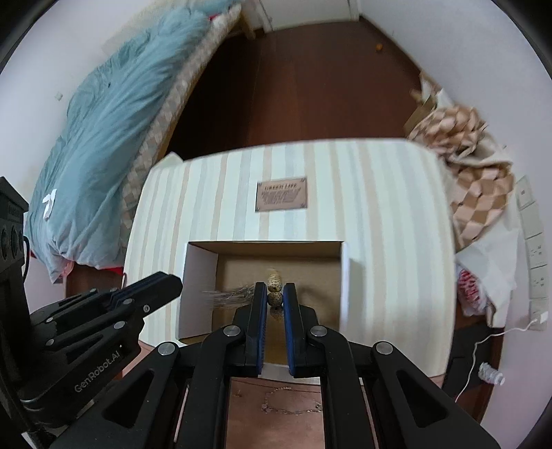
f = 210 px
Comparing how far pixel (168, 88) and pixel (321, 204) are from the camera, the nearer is pixel (321, 204).
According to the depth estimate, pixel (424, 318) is 196 mm from the camera.
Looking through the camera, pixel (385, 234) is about 240 mm away.
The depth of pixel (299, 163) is 302 mm.
